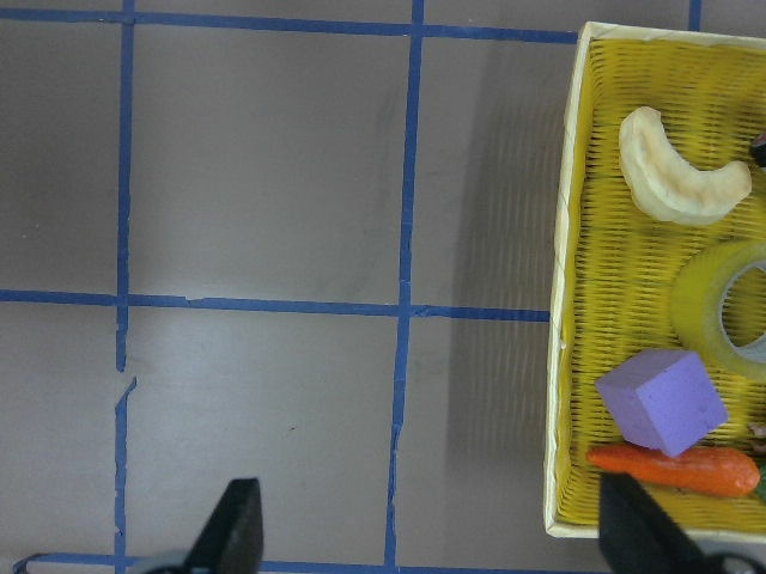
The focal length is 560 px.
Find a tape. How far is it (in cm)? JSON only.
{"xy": [709, 275], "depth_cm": 43.5}
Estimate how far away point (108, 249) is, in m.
0.48
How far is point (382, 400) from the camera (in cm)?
48.9
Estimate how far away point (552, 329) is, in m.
0.41
